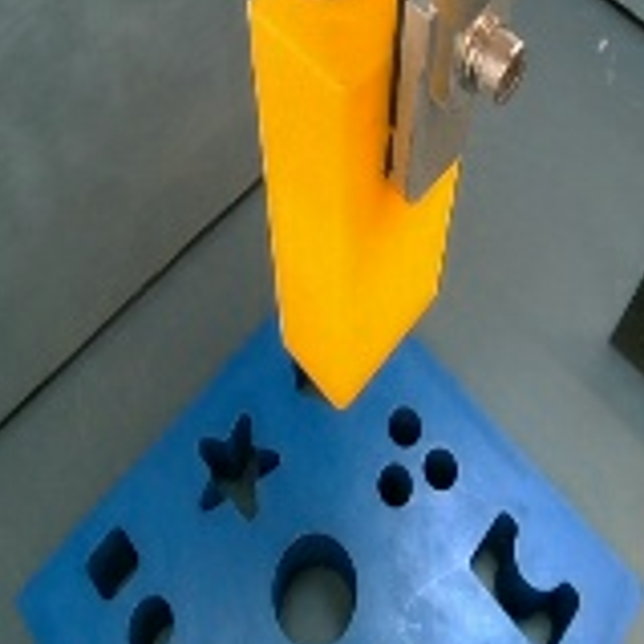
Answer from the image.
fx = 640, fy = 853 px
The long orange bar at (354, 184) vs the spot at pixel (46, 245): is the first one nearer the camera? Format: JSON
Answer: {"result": true}
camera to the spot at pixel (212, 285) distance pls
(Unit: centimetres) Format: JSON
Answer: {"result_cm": 46.0}
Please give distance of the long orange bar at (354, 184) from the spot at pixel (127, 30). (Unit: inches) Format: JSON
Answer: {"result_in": 14.3}
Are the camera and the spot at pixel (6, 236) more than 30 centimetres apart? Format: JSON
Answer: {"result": true}
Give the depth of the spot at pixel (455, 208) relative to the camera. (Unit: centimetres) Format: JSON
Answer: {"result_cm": 48.0}
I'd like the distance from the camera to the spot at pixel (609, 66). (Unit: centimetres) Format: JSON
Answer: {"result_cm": 53.4}
